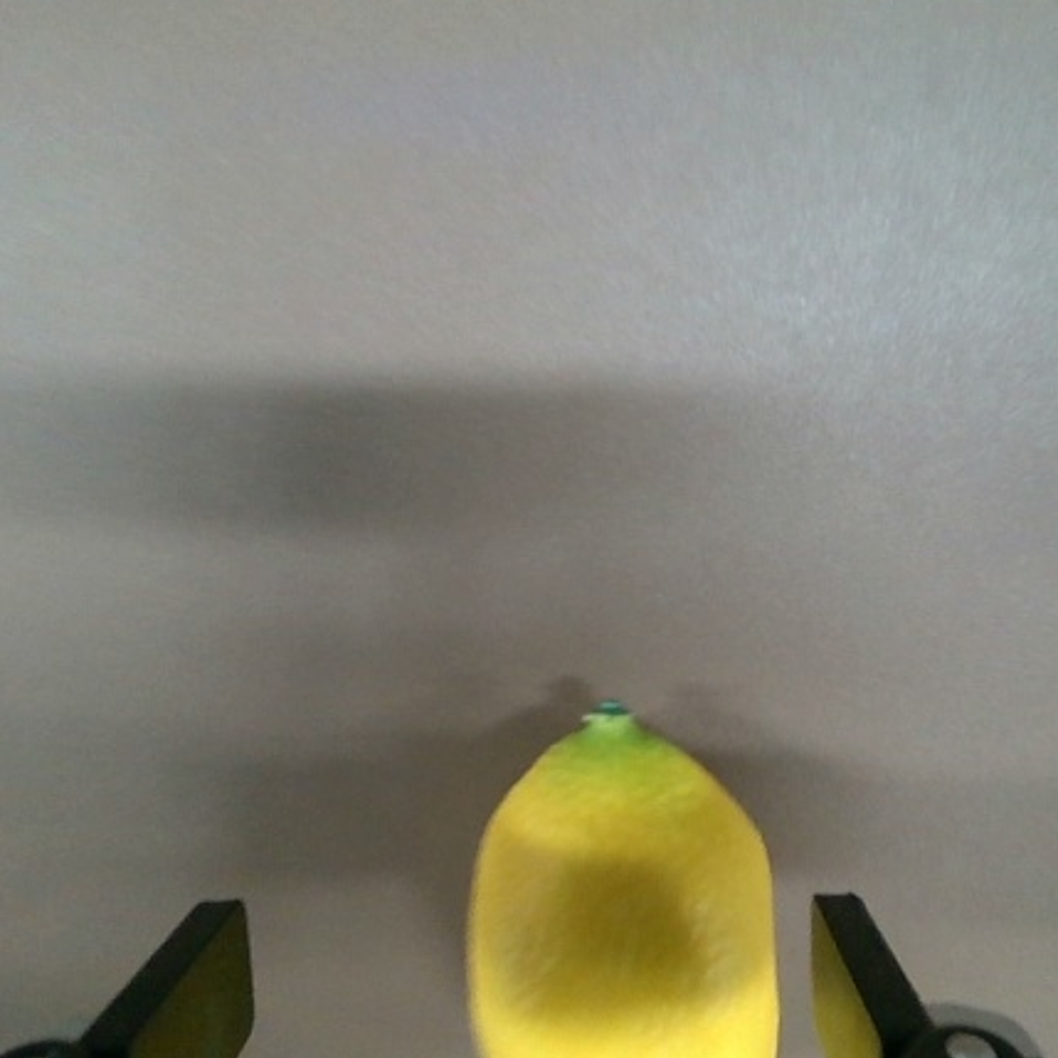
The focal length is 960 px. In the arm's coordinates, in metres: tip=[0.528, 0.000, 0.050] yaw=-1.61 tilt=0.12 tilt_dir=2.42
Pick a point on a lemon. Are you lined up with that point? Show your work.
Lemon: pixel (625, 1012)
Going straight down, the gripper lands at: (532, 908)
Gap right in the image: about 0.016 m
Gap up in the image: about -0.012 m
Image right, in the arm's axes = (cos(yaw), sin(yaw)) = (cos(-1.61), sin(-1.61)) = (-0.039, -0.999)
Image up, in the arm's axes = (-sin(yaw), cos(yaw)) = (0.999, -0.039)
Move = gap right * image right + gap up * image up = 0.016 * (-0.039, -0.999) + (-0.012) * (0.999, -0.039) = (-0.013, -0.016) m
Goal = tip + move = (0.528, 0.000) + (-0.013, -0.016) = (0.515, -0.016) m
Distance to move = sqrt((-0.013)^2 + (-0.016)^2) = 0.021 m
Lined up (within 0.02 m)? 0.021 >= 0.02, so no
